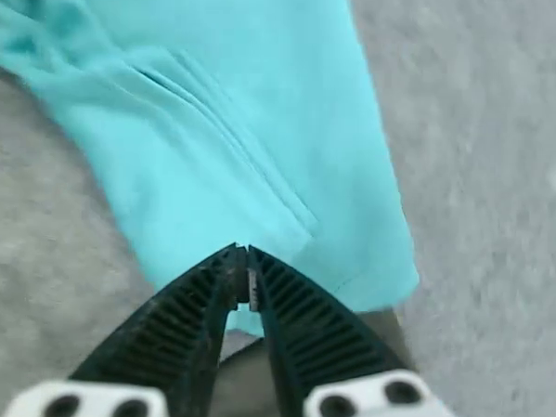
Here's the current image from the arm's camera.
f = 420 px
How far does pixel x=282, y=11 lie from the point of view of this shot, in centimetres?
From where the picture was taken, pixel x=282, y=11 is about 17.4 cm away.
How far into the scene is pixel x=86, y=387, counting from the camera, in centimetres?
The camera sees pixel x=86, y=387 at a depth of 7.6 cm.
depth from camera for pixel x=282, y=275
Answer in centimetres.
The distance from the camera to pixel x=282, y=275 is 11.8 cm.
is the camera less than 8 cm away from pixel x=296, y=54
No
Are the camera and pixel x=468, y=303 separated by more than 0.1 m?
Yes
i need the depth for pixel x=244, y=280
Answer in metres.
The camera is separated from pixel x=244, y=280 by 0.128 m.
